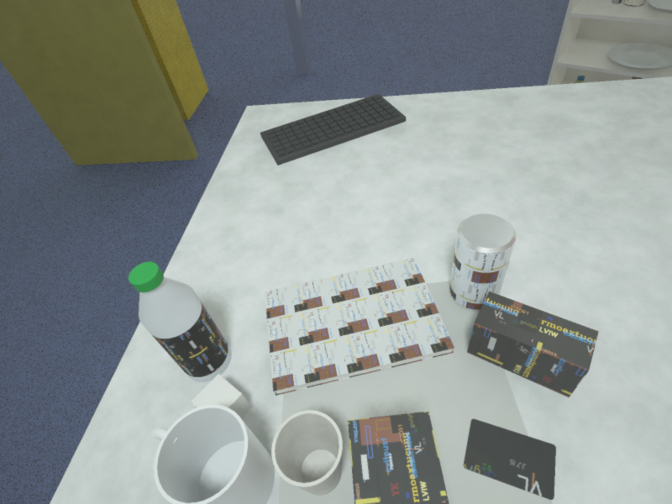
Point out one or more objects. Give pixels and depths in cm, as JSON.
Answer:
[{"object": "can", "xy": [480, 259], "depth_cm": 46.5}, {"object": "box", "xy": [532, 343], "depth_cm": 42.8}, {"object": "cup", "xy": [309, 452], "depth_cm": 44.1}, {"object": "keyboard", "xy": [330, 128], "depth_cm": 87.2}]

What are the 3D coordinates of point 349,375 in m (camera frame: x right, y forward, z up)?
(0.017, 0.500, -0.154)

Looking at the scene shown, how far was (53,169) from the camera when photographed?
221.1 cm

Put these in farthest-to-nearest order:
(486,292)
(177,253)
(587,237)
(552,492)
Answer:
(177,253) > (587,237) > (486,292) > (552,492)

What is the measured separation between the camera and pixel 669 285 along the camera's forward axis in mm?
533

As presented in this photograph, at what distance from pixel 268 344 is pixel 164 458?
198mm

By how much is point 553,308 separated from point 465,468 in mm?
242

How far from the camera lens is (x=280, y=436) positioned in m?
0.387

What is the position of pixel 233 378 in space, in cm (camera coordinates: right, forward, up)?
(-13.3, 52.0, -16.4)

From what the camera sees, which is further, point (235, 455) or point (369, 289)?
point (369, 289)

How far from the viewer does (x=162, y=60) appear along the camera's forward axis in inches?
84.33

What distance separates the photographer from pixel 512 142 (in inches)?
30.97

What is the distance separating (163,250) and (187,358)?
1.304 metres

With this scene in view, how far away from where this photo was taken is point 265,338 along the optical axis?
1.821 ft

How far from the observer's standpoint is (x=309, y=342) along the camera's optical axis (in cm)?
52.7

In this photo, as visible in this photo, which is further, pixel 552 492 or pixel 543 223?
pixel 543 223

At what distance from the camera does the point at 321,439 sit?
0.428 metres

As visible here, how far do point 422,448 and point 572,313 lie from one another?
34.9 cm
